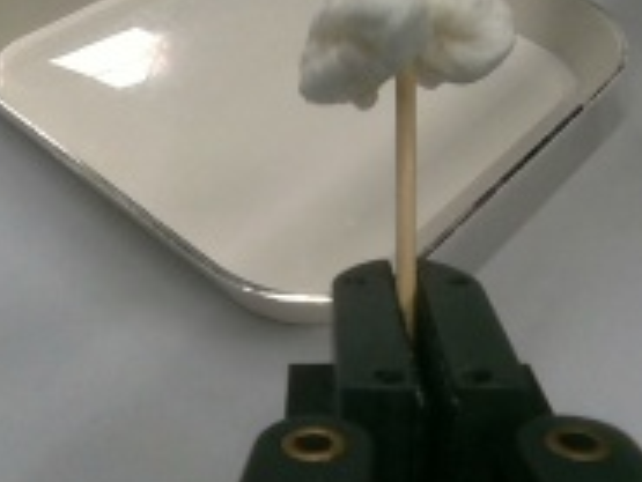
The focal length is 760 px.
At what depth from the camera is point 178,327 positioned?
0.539ft

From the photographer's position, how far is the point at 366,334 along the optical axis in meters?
0.086

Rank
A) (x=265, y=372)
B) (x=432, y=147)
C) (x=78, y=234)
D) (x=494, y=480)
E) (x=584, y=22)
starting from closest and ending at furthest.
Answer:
1. (x=494, y=480)
2. (x=265, y=372)
3. (x=78, y=234)
4. (x=432, y=147)
5. (x=584, y=22)

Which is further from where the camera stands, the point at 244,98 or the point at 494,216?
the point at 244,98

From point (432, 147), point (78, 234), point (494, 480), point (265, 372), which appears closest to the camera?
point (494, 480)

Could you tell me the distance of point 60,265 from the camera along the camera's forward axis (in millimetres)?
173

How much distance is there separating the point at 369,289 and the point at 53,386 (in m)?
0.088

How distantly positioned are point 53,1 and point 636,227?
17.8cm

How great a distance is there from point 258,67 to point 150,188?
0.186ft

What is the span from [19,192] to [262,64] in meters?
0.079

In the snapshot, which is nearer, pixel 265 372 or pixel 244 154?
pixel 265 372

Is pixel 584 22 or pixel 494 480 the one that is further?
pixel 584 22

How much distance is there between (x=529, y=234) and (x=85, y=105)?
12.3 cm

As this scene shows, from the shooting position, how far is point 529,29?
0.791ft

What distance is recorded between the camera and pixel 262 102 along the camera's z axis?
21.3cm

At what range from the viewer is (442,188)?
19.7cm

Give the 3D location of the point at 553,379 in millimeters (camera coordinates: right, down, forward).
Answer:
(51, 30, 162)

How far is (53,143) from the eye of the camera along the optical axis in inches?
6.74

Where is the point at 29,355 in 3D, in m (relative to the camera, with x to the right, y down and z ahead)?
(-0.061, 0.024, 0.157)

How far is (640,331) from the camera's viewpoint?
0.568ft

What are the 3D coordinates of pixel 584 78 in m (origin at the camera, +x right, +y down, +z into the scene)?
(0.078, -0.048, 0.226)

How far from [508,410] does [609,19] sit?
0.183 meters

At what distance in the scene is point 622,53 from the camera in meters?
0.212
